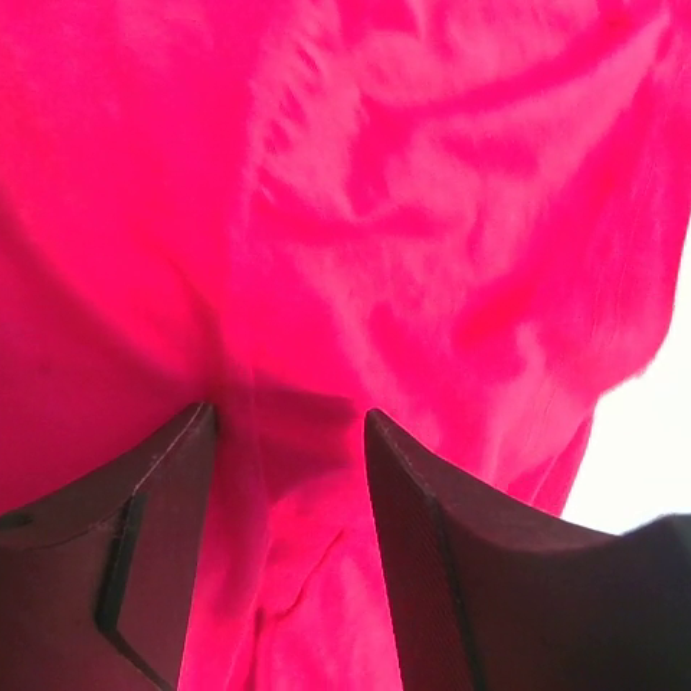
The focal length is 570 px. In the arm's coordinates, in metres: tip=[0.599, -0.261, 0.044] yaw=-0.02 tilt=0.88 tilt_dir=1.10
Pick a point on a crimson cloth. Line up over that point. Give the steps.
Crimson cloth: at (298, 215)
Spot straight below the gripper: (274, 414)
Offset right in the image ≈ 0.005 m
Offset up in the image ≈ 0.053 m
Image right, in the arm's axes = (cos(yaw), sin(yaw)) = (cos(-0.02), sin(-0.02)) = (1.000, -0.020)
Image up, in the arm's axes = (-sin(yaw), cos(yaw)) = (0.020, 1.000)
Move = offset right × image right + offset up × image up = 0.005 × (1.000, -0.020) + 0.053 × (0.020, 1.000) = (0.006, 0.053) m
Target = tip + move = (0.599, -0.261) + (0.006, 0.053) = (0.605, -0.208) m
Length of the move = √(0.006² + 0.053²) = 0.053 m
Already lined up (within 0.02 m)? 0.053 ≥ 0.02, so no
